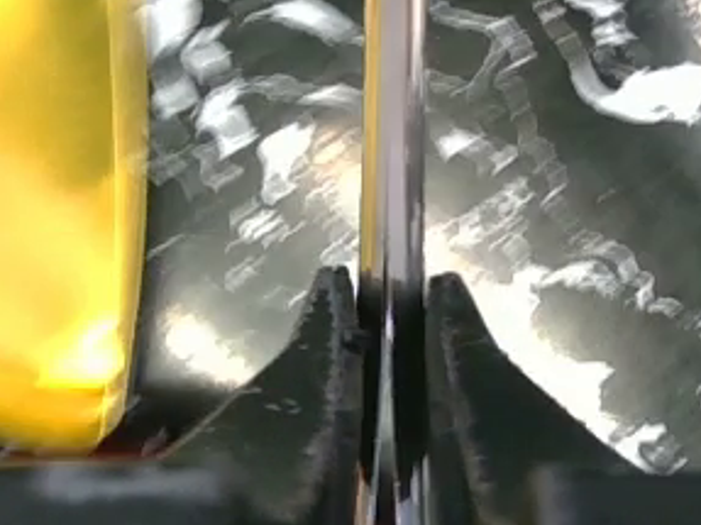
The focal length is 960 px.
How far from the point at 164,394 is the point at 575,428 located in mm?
246

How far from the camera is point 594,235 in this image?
0.256 metres

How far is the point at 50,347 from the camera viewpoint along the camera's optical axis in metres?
0.319

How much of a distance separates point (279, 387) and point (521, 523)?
58 millimetres

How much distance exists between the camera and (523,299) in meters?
0.271

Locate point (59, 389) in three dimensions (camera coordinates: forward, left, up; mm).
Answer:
(321, 94, -40)

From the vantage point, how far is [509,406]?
0.092 metres

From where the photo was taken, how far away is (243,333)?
0.299 meters

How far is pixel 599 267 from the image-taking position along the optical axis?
26.1 centimetres

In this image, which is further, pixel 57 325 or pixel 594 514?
pixel 57 325

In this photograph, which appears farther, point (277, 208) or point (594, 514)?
point (277, 208)

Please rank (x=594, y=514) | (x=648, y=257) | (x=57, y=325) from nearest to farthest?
(x=594, y=514) < (x=648, y=257) < (x=57, y=325)

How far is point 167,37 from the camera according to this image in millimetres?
259

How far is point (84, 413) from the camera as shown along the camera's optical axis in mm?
318

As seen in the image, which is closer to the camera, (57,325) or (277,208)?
(277,208)

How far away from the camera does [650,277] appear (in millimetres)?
258

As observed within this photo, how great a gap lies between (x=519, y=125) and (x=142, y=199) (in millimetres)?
113

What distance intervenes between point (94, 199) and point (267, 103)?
65 mm

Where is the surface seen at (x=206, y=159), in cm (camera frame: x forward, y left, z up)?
(27.4, 4.1, 3.0)

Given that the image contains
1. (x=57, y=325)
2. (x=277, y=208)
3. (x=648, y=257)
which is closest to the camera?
(x=648, y=257)

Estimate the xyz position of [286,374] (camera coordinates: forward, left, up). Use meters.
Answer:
(0.103, 0.007, -0.012)

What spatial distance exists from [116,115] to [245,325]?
0.074 m

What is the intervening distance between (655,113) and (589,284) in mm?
53
